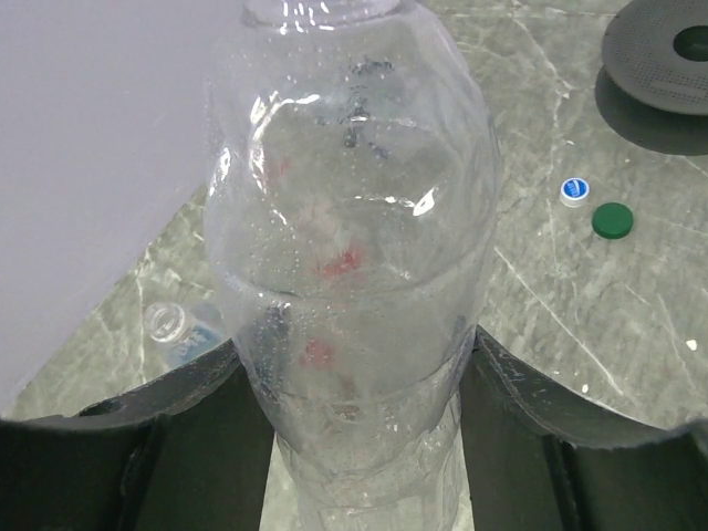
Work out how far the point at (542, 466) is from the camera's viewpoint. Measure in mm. 65mm
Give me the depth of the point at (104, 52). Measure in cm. 54.7cm
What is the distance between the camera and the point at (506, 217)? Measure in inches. 21.0in
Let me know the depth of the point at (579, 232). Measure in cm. 49.8cm
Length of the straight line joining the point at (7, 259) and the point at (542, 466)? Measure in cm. 65.9cm
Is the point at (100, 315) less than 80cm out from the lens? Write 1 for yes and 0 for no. 1
